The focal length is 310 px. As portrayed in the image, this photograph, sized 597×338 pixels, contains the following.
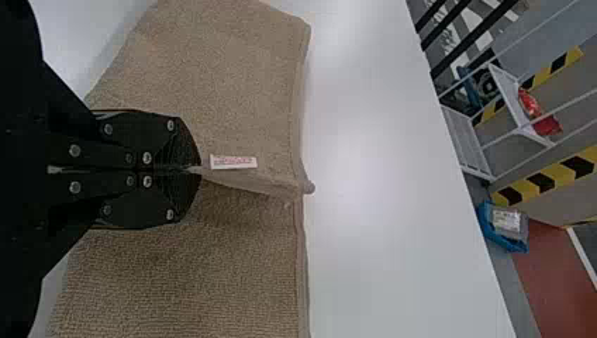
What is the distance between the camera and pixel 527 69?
2.077 m

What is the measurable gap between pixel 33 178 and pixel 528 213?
2.623 meters

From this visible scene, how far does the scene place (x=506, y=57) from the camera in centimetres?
223.7

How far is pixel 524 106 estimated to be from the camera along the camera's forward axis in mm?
1752

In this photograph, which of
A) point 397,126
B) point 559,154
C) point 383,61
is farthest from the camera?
point 559,154

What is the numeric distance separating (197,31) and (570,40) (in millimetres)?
2432

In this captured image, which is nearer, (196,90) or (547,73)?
(196,90)

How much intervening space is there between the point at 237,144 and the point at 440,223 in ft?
0.874

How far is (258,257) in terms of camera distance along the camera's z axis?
0.239m

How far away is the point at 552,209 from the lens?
6.705 ft

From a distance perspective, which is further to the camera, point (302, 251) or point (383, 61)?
point (383, 61)

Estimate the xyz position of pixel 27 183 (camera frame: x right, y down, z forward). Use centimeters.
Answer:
(-9.2, 0.5, 10.2)

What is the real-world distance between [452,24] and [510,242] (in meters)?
2.576

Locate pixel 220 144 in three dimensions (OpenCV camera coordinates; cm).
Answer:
(-7.1, -2.0, 26.4)

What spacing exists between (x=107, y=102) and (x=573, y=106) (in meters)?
2.276

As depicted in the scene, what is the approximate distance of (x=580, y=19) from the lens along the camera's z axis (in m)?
1.846

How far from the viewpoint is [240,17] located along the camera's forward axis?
1.175 ft

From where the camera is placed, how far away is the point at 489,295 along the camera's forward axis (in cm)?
35.4

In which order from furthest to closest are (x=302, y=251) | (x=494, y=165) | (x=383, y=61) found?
(x=494, y=165) > (x=383, y=61) > (x=302, y=251)

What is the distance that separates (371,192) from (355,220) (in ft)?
0.155

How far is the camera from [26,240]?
0.333 feet

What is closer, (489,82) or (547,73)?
(547,73)

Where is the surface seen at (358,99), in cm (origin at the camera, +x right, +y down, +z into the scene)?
(7.8, -9.6, 42.9)
